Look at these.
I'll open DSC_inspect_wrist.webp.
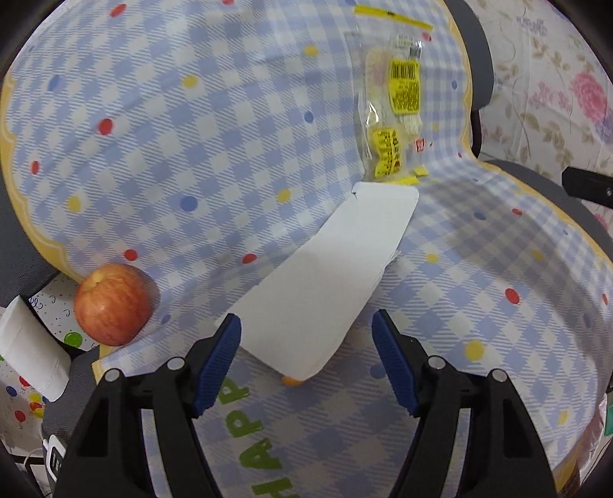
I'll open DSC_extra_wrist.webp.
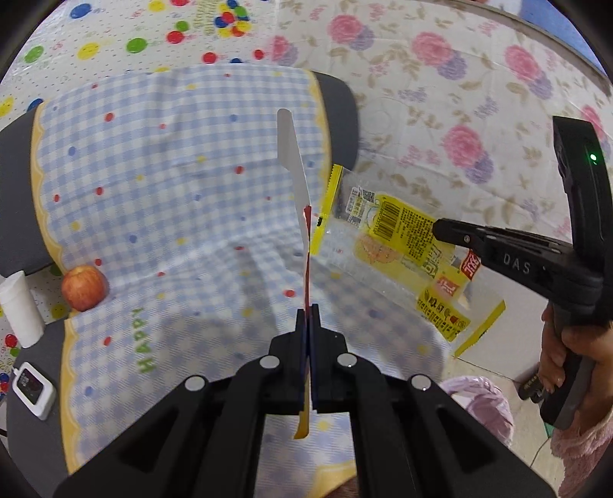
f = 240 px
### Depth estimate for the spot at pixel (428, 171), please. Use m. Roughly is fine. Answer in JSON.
{"result_m": 0.53}

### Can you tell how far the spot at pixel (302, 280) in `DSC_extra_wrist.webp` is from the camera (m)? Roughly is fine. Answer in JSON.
{"result_m": 0.34}

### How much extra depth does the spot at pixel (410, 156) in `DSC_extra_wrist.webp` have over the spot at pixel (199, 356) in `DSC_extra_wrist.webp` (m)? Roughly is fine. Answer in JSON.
{"result_m": 0.33}

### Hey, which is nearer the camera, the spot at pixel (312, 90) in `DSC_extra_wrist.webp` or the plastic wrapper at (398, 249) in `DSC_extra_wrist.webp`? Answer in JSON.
{"result": "plastic wrapper at (398, 249) in `DSC_extra_wrist.webp`"}

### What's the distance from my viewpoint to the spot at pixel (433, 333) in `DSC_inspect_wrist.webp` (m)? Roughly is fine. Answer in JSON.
{"result_m": 0.13}

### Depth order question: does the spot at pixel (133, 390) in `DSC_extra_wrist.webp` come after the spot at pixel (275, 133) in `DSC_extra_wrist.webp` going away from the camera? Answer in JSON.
{"result": false}

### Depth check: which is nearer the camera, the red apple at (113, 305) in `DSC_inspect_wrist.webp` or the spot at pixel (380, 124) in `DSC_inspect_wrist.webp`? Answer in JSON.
{"result": "red apple at (113, 305) in `DSC_inspect_wrist.webp`"}

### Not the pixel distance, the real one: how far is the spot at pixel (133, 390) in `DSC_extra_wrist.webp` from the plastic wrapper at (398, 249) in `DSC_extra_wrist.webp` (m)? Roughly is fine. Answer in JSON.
{"result_m": 0.31}

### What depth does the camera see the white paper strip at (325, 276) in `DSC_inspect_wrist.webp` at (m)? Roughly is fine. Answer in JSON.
{"result_m": 0.17}

